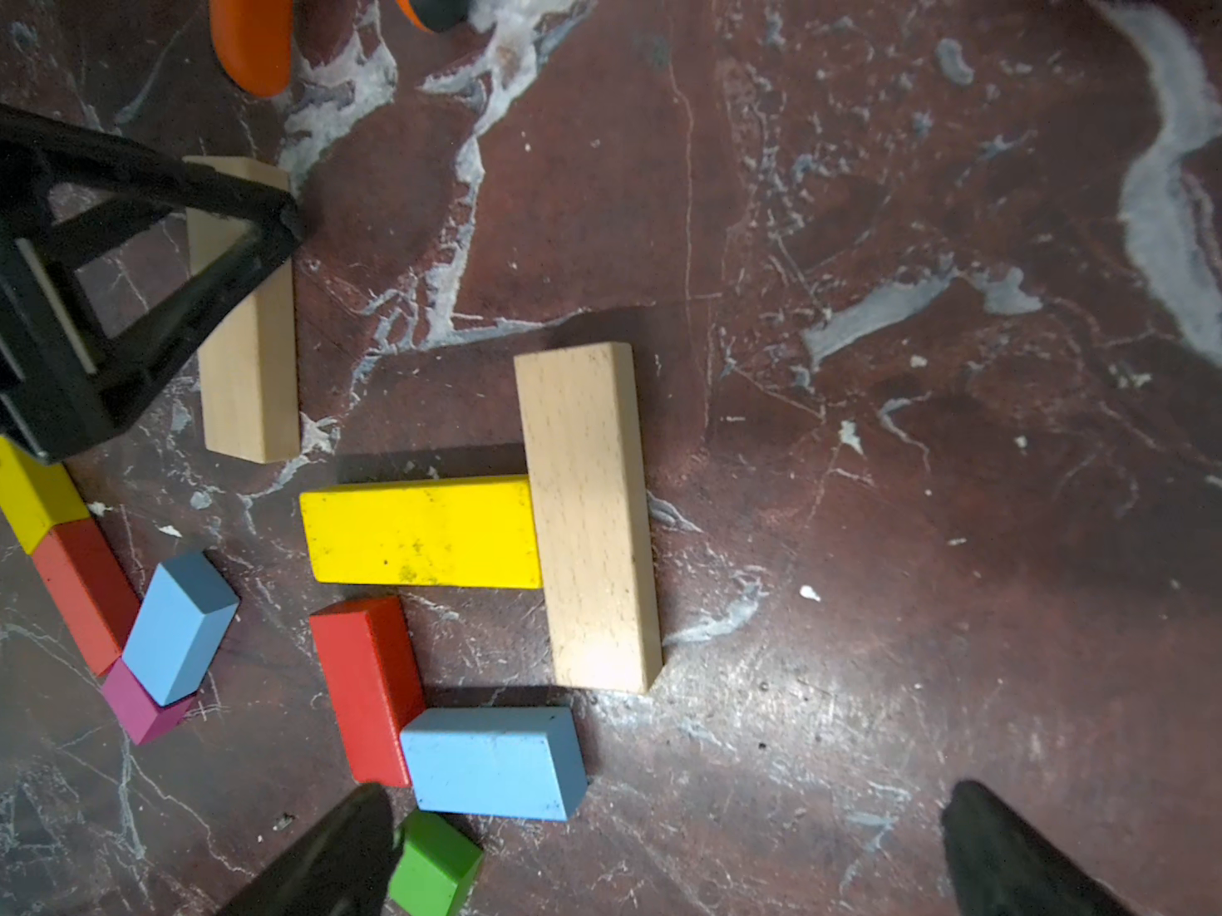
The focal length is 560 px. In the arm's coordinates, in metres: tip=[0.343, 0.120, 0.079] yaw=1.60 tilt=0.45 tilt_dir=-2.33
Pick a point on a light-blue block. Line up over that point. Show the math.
Light-blue block: at (492, 760)
Spot straight below the gripper: (746, 644)
Offset right in the picture ≈ -0.078 m
Offset up in the picture ≈ -0.044 m
Picture right, in the arm's axes = (cos(yaw), sin(yaw)) = (cos(1.60), sin(1.60)) = (-0.029, 1.000)
Picture up, in the arm's axes = (-sin(yaw), cos(yaw)) = (-1.000, -0.029)
Move = offset right × picture right + offset up × picture up = -0.078 × (-0.029, 1.000) + (-0.044) × (-1.000, -0.029) = (0.046, -0.077) m
Target = tip + move = (0.343, 0.120) + (0.046, -0.077) = (0.389, 0.043) m
Distance to move = √(0.046² + (-0.077)²) = 0.090 m
Already lined up (within 0.02 m)? 0.090 ≥ 0.02, so no
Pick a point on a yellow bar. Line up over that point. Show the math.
Yellow bar: at (404, 531)
Spot straight below the gripper: (746, 644)
Offset right in the picture ≈ -0.105 m
Offset up in the picture ≈ 0.025 m
Picture right, in the arm's axes = (cos(yaw), sin(yaw)) = (cos(1.60), sin(1.60)) = (-0.029, 1.000)
Picture up, in the arm's axes = (-sin(yaw), cos(yaw)) = (-1.000, -0.029)
Move = offset right × picture right + offset up × picture up = -0.105 × (-0.029, 1.000) + 0.025 × (-1.000, -0.029) = (-0.022, -0.106) m
Target = tip + move = (0.343, 0.120) + (-0.022, -0.106) = (0.321, 0.014) m
Distance to move = √((-0.022)² + (-0.106)²) = 0.108 m
Already lined up (within 0.02 m)? 0.108 ≥ 0.02, so no
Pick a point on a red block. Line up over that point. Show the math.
Red block: at (359, 632)
Spot straight below the gripper: (746, 644)
Offset right in the picture ≈ -0.129 m
Offset up in the picture ≈ -0.010 m (measured in the arm's xy plane; from this camera angle, the point appears above the landing spot)
Picture right, in the arm's axes = (cos(yaw), sin(yaw)) = (cos(1.60), sin(1.60)) = (-0.029, 1.000)
Picture up, in the arm's axes = (-sin(yaw), cos(yaw)) = (-1.000, -0.029)
Move = offset right × picture right + offset up × picture up = -0.129 × (-0.029, 1.000) + (-0.010) × (-1.000, -0.029) = (0.014, -0.129) m
Target = tip + move = (0.343, 0.120) + (0.014, -0.129) = (0.357, -0.009) m
Distance to move = √(0.014² + (-0.129)²) = 0.130 m
Already lined up (within 0.02 m)? 0.130 ≥ 0.02, so no
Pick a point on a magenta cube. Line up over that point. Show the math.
Magenta cube: at (138, 711)
Spot straight below the gripper: (746, 644)
Offset right in the picture ≈ -0.267 m
Offset up in the picture ≈ -0.066 m
Picture right, in the arm's axes = (cos(yaw), sin(yaw)) = (cos(1.60), sin(1.60)) = (-0.029, 1.000)
Picture up, in the arm's axes = (-sin(yaw), cos(yaw)) = (-1.000, -0.029)
Move = offset right × picture right + offset up × picture up = -0.267 × (-0.029, 1.000) + (-0.066) × (-1.000, -0.029) = (0.074, -0.265) m
Target = tip + move = (0.343, 0.120) + (0.074, -0.265) = (0.417, -0.145) m
Distance to move = √(0.074² + (-0.265)²) = 0.275 m
Already lined up (within 0.02 m)? 0.275 ≥ 0.02, so no
